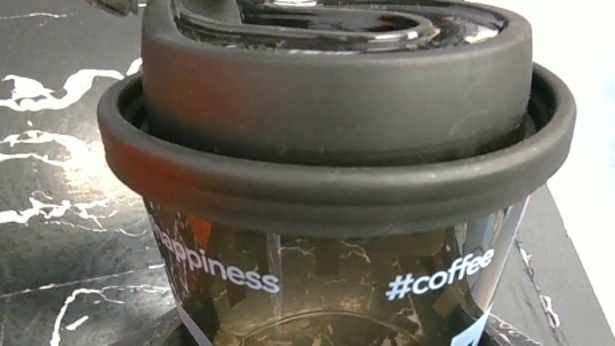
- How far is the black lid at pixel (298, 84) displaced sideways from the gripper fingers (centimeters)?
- Left: 0.4 cm.
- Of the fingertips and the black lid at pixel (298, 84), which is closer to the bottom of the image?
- The fingertips.
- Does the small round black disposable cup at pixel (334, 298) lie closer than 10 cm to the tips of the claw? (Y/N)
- Y.
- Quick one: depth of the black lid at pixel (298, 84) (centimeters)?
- ~7.0 cm.
